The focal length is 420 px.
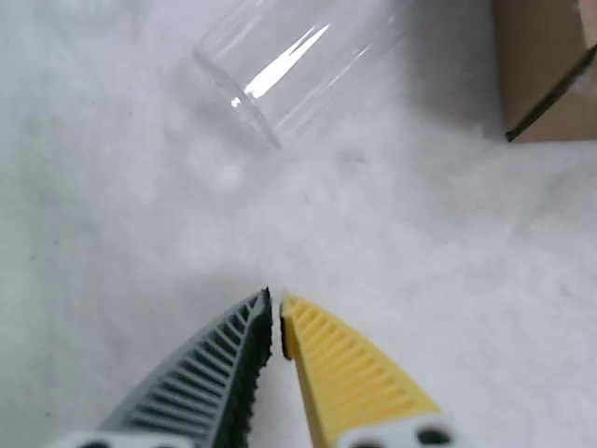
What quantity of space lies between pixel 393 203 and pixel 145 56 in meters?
0.126

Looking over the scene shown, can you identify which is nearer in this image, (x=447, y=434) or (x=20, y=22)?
(x=447, y=434)

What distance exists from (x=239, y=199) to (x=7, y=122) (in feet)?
0.370

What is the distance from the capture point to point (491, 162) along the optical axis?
0.522 ft

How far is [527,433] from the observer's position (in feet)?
0.459

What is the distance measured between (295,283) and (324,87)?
8.0cm

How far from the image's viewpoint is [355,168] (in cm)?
16.6

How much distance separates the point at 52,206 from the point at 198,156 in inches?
2.69

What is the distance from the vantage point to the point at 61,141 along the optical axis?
183 mm

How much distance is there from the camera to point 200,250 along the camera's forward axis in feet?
0.561

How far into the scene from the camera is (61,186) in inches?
7.27

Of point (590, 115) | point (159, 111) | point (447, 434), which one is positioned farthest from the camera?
point (159, 111)

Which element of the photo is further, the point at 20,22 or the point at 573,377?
the point at 20,22

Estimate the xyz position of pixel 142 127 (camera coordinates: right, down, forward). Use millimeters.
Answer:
(-68, -43, 183)

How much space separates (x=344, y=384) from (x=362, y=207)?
83 millimetres

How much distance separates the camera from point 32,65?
0.192 meters

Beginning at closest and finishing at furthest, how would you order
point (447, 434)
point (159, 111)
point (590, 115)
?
point (447, 434) < point (590, 115) < point (159, 111)

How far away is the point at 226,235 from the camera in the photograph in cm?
17.0

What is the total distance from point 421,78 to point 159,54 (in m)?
0.112

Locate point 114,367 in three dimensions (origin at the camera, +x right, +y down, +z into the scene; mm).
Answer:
(-74, 56, 170)

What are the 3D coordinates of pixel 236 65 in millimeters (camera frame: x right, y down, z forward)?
(-26, -68, 179)

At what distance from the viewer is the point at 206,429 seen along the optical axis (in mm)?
78
